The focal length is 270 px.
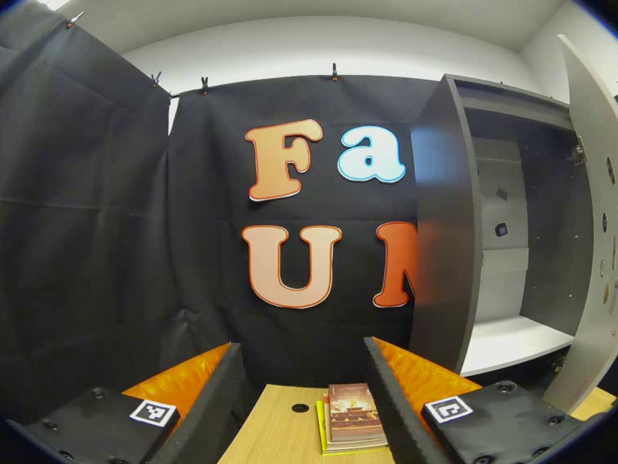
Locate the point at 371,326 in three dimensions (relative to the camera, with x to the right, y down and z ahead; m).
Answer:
(0.216, 0.369, 0.838)

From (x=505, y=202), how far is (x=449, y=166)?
1.160ft

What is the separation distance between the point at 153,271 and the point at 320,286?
56.7 centimetres

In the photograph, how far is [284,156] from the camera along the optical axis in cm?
89.9

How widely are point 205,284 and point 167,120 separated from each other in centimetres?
77.5

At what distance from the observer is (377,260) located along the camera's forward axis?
2.740 feet

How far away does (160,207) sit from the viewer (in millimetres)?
829

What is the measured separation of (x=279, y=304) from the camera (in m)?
0.89

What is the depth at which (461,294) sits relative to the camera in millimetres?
397

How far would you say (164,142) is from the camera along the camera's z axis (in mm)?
877

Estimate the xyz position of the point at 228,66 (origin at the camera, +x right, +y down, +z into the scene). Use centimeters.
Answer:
(-52.9, -126.0, 137.5)

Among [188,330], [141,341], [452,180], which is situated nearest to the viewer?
[452,180]

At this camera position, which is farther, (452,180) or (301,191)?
(301,191)

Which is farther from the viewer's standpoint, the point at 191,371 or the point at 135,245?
the point at 135,245

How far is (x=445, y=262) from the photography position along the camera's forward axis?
1.590 ft

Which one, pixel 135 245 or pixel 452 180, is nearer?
pixel 452 180

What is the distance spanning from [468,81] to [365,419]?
879mm

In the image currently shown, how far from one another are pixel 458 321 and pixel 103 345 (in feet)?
2.72

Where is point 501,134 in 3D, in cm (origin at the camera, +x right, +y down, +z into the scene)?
(55.0, -30.6, 54.7)

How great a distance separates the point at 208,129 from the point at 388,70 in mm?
1164

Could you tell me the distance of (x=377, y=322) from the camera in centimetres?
83.4

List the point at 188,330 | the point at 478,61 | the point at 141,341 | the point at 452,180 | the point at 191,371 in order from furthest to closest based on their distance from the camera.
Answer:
the point at 478,61
the point at 188,330
the point at 141,341
the point at 452,180
the point at 191,371

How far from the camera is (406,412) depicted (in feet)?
0.23
